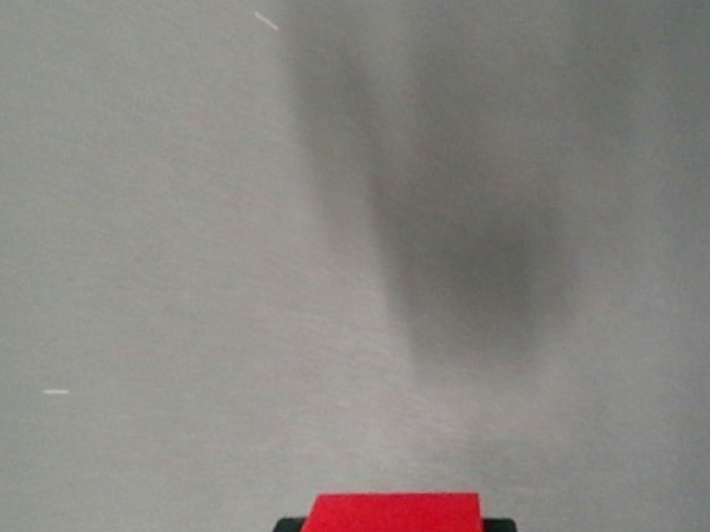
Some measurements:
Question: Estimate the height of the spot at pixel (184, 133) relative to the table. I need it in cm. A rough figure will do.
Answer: It's 0 cm up.

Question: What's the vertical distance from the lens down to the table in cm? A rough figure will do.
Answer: The camera is at 20 cm.

